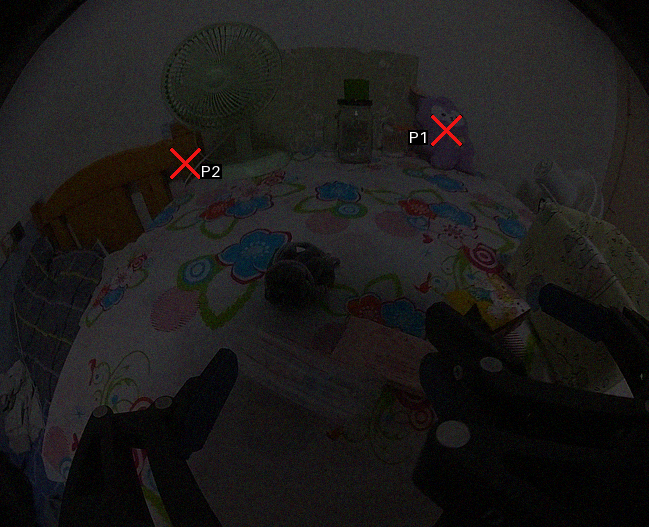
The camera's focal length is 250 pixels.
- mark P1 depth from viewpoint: 17.2 inches.
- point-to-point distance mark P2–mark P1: 25.3 inches.
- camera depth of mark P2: 20.4 inches.
